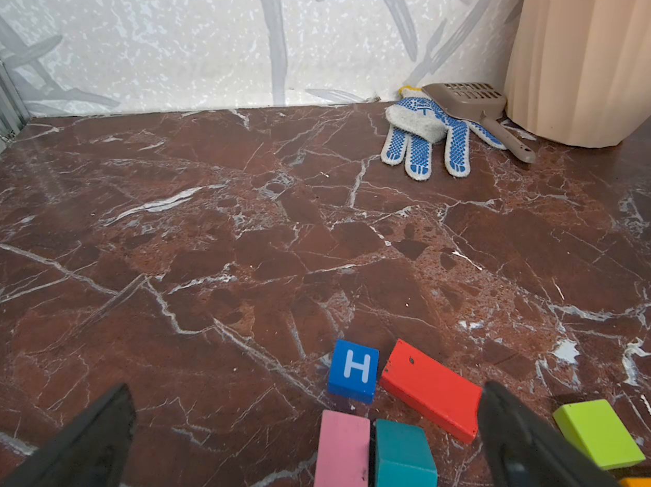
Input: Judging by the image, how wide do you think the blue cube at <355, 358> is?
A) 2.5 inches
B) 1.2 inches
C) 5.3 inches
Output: B) 1.2 inches
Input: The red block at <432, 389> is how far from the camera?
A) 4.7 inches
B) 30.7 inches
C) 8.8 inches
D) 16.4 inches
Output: C) 8.8 inches
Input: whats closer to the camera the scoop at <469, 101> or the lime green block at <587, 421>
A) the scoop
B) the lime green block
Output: B) the lime green block
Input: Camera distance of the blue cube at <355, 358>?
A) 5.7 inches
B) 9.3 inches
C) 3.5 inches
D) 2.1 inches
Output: B) 9.3 inches
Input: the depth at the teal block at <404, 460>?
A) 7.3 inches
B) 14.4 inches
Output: A) 7.3 inches
